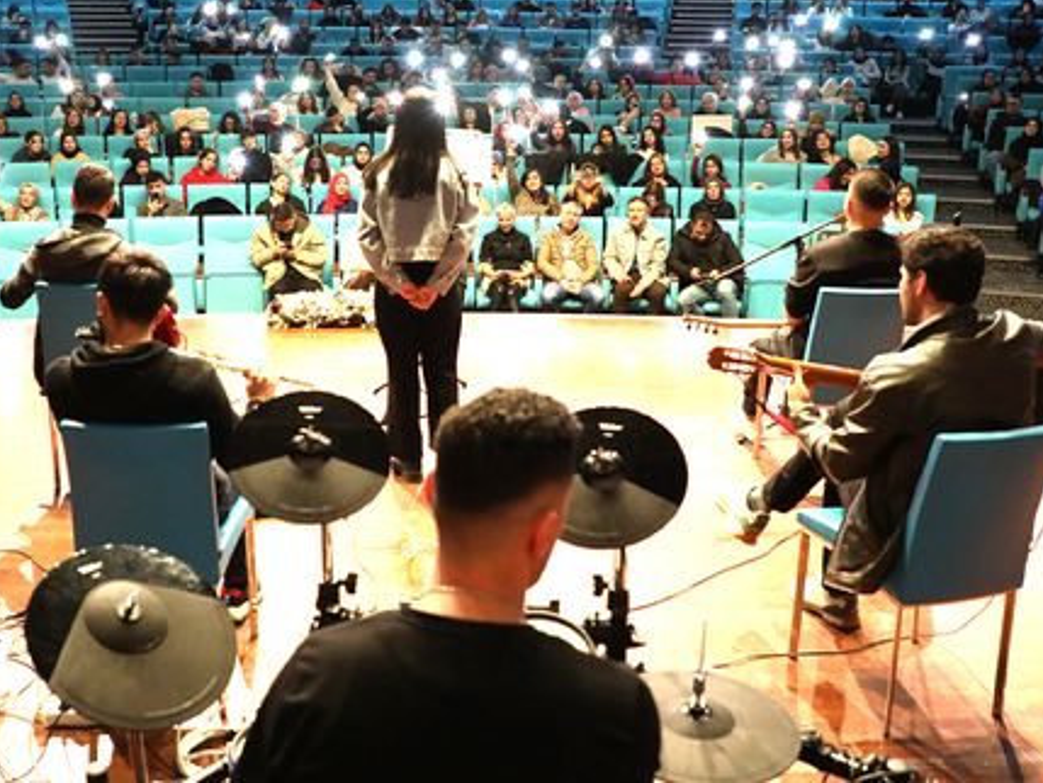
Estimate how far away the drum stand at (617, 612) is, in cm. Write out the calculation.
Opposite edges: (617, 549), (635, 649)
Physical span ≈ 22.6 cm
Span in pixels = sqrt((635 - 617)^2 + (649 - 549)^2) = 102 px
Focal length ≈ 1130 px
Depth = focal length * physical span / span in pixels = 1130 * 22.6 / 102 = 250.4 cm
